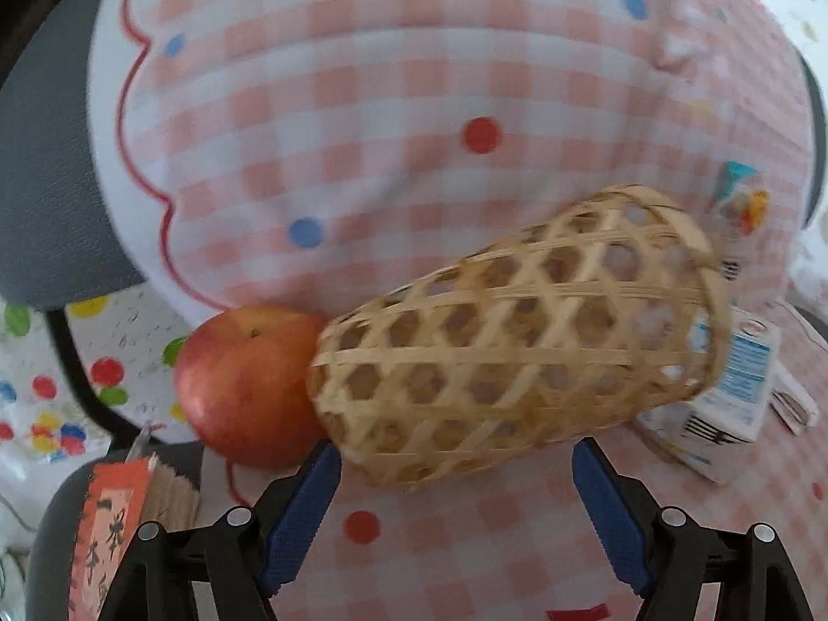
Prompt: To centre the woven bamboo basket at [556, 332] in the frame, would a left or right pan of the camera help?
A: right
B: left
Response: A

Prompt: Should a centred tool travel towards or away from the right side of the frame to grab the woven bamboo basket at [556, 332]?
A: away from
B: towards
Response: B

